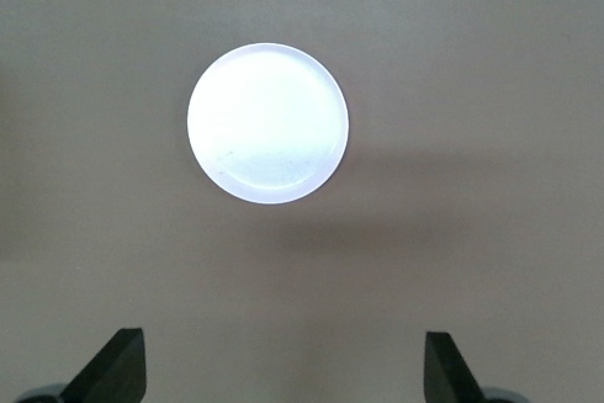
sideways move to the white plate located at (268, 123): Left: 2 in
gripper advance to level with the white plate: 16 in
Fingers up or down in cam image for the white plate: Up
